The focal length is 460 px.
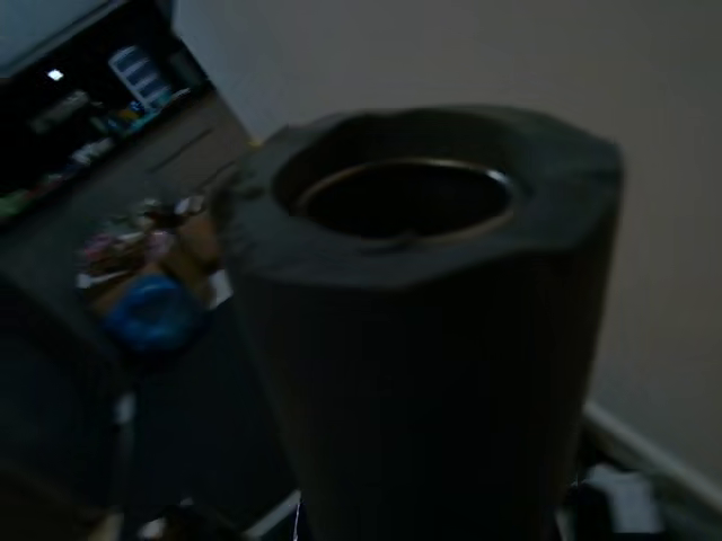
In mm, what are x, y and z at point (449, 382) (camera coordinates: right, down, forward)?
(11, 15, 60)

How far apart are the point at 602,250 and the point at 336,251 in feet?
0.111

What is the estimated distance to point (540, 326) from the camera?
0.190 feet

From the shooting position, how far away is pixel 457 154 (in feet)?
0.276

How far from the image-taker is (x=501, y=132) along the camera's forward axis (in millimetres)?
77

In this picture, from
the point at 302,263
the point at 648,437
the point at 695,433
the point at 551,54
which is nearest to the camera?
the point at 302,263

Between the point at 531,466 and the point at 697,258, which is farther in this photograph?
the point at 697,258

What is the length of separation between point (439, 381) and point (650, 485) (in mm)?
768

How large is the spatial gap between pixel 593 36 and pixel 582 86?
0.130ft

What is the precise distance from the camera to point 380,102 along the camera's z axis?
63.2 cm

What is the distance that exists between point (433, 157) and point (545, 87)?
34.3 centimetres

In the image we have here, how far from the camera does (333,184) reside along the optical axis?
81mm

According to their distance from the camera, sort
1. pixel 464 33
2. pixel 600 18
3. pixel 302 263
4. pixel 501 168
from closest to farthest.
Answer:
pixel 302 263 → pixel 501 168 → pixel 600 18 → pixel 464 33

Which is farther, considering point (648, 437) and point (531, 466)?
point (648, 437)

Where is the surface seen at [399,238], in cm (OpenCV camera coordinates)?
(0.5, -0.4, 5.9)

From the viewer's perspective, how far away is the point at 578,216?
0.057 meters

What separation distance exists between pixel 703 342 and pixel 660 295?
54mm

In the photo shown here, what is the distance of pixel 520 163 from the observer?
72mm

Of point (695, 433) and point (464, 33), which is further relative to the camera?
point (695, 433)

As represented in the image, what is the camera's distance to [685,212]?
0.347 metres

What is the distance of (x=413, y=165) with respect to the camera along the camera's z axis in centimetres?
8.4

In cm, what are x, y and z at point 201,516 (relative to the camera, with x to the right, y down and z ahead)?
(-28.0, 43.6, 79.6)
